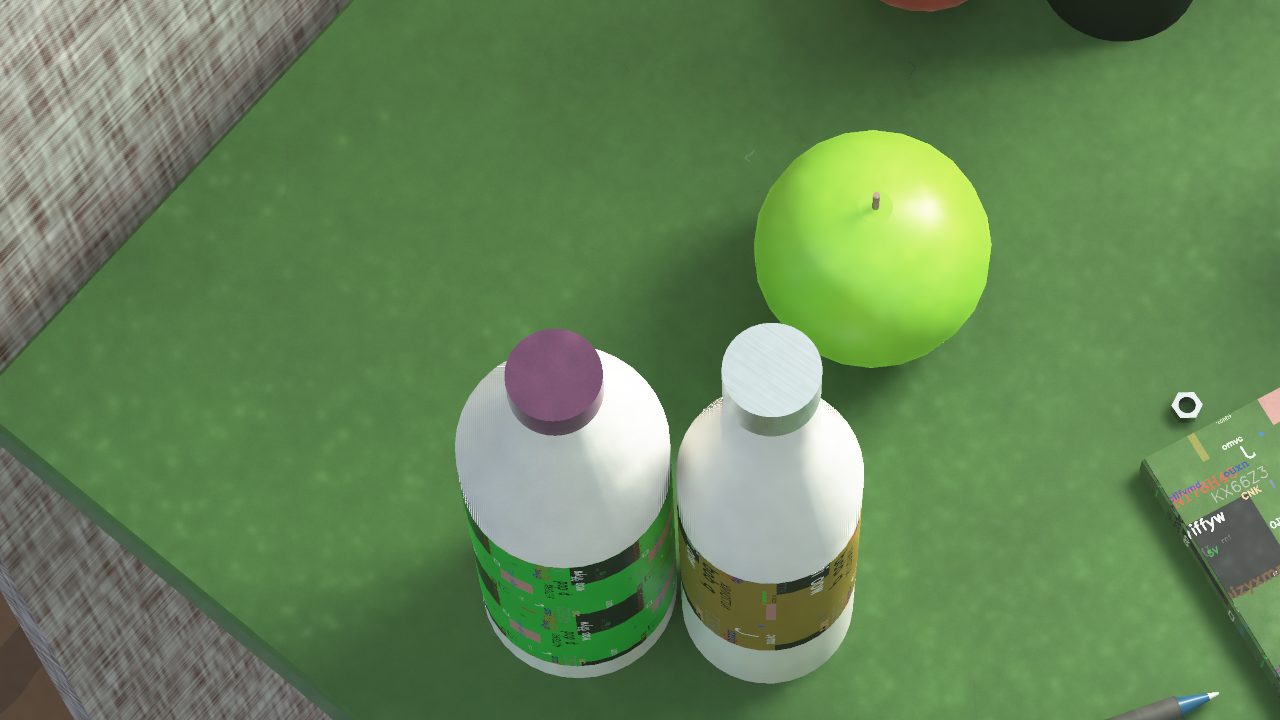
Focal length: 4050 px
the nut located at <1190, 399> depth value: 1.44 m
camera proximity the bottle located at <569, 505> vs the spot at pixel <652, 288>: The bottle located at <569, 505>
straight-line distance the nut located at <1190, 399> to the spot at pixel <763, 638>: 0.19 m
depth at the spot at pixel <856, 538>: 1.32 m
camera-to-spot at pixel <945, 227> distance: 1.39 m
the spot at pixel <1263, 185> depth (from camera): 1.47 m
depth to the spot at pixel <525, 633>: 1.38 m
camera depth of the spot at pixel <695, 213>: 1.47 m
